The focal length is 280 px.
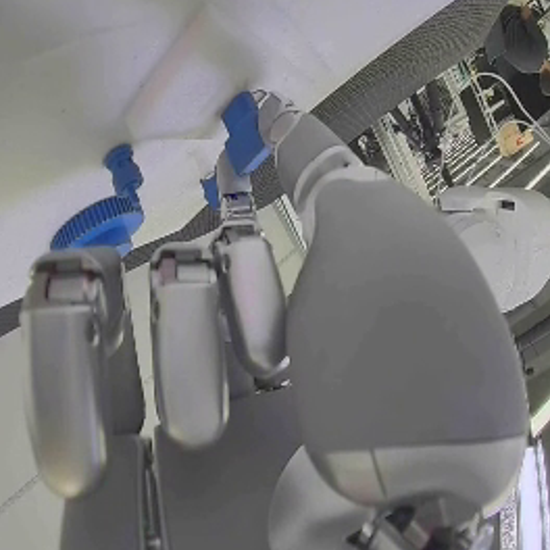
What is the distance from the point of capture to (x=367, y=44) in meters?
0.150

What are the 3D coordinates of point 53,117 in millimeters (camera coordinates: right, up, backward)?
(-73, 37, -69)

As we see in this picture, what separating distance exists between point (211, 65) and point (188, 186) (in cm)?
13.0

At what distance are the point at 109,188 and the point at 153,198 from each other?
0.182 ft

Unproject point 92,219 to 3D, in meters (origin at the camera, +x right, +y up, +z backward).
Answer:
(-0.102, 0.021, -0.137)

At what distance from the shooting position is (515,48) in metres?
1.205

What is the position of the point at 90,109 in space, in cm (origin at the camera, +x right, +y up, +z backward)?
(-6.5, 4.3, -7.8)

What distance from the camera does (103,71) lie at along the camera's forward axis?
68 millimetres

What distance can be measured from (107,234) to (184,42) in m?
0.109

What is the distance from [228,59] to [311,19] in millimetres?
39

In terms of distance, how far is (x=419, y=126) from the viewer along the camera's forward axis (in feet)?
2.089

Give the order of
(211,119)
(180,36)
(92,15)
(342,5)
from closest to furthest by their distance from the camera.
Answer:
(92,15)
(180,36)
(342,5)
(211,119)

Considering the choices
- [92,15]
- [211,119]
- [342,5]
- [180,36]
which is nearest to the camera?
[92,15]

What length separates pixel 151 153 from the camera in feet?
0.436

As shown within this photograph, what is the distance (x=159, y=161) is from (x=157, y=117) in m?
0.042

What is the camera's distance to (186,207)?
26.6 centimetres

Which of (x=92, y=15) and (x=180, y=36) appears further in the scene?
(x=180, y=36)

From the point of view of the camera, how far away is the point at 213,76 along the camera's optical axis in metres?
0.104

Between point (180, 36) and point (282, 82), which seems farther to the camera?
point (282, 82)

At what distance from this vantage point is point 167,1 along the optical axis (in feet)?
0.198

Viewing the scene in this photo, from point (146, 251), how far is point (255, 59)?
0.288m

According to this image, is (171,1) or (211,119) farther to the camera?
(211,119)

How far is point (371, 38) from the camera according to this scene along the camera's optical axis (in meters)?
0.144
